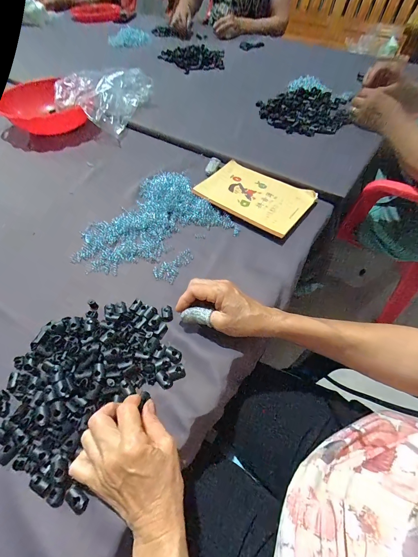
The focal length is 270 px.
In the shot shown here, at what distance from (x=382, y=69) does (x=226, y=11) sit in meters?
1.19

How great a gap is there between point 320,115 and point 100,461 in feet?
2.74

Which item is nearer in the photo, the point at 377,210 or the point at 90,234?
the point at 90,234

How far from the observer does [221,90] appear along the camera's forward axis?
3.323 feet

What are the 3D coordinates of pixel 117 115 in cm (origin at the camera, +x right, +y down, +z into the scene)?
(-24.1, -42.9, 70.3)

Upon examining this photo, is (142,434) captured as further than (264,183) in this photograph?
No

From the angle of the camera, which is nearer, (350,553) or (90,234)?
(350,553)

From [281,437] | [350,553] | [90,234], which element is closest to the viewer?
[350,553]

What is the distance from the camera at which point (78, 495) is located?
0.27 m

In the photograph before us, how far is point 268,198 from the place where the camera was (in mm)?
528

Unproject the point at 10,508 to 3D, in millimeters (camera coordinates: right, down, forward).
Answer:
(-197, 228, 264)

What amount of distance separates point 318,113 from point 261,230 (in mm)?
444

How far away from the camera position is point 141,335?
363 millimetres

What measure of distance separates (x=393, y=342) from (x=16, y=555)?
1.461ft

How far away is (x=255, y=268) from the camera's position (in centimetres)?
45.0

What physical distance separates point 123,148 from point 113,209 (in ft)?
0.70

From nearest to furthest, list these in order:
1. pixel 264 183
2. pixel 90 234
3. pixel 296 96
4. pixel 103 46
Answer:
pixel 90 234
pixel 264 183
pixel 296 96
pixel 103 46

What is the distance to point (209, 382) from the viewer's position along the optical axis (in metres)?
0.34

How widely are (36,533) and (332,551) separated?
0.27 metres

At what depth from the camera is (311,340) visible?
33.7cm

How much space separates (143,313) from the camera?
38.1 centimetres

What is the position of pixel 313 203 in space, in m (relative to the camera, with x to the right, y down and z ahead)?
(0.203, -0.146, 0.517)

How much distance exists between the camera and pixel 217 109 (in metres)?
1.11
